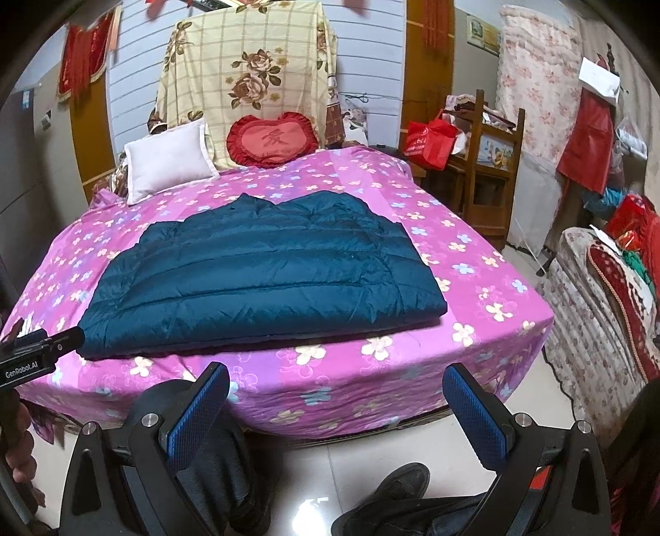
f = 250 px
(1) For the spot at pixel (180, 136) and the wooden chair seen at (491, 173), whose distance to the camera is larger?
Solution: the wooden chair seen at (491, 173)
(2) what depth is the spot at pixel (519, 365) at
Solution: approximately 423 millimetres
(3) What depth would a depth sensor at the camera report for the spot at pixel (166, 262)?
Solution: approximately 302 millimetres
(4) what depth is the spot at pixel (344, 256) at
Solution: approximately 320 millimetres
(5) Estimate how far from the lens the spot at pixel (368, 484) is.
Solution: approximately 496 millimetres
